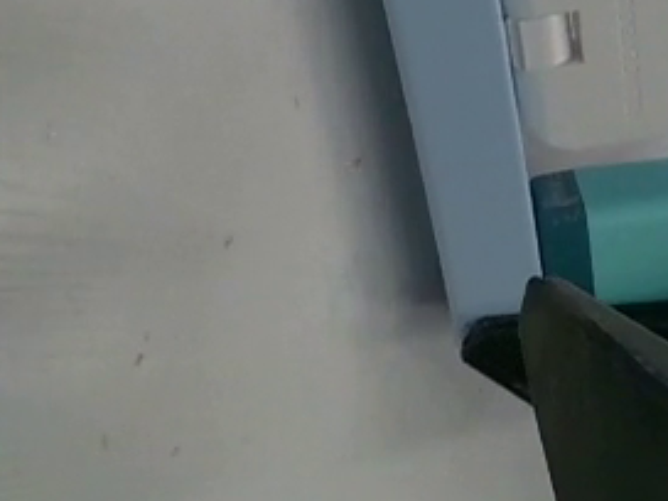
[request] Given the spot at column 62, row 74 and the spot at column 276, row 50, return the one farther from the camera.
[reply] spot at column 276, row 50
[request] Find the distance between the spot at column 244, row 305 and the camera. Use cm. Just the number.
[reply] 25.0
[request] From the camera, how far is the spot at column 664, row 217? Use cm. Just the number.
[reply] 26.1
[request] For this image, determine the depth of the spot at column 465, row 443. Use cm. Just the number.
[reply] 35.3
